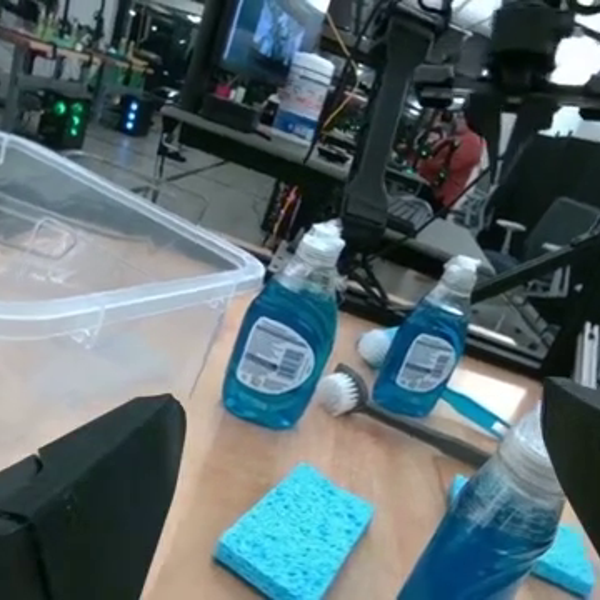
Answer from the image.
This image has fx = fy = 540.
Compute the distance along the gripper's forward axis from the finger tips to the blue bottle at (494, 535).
6.8 centimeters.
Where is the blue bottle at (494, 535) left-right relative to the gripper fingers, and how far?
Right 6.2 centimeters.
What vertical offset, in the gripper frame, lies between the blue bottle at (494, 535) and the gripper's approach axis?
Down 9.9 centimeters.
